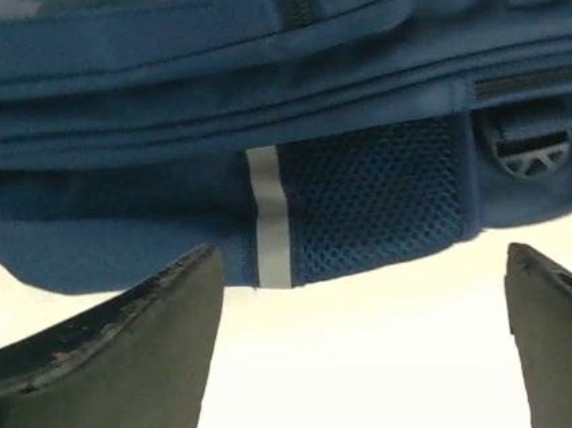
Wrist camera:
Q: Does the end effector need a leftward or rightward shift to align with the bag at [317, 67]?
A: Left
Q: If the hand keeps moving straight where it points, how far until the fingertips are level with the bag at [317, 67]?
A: 44 millimeters
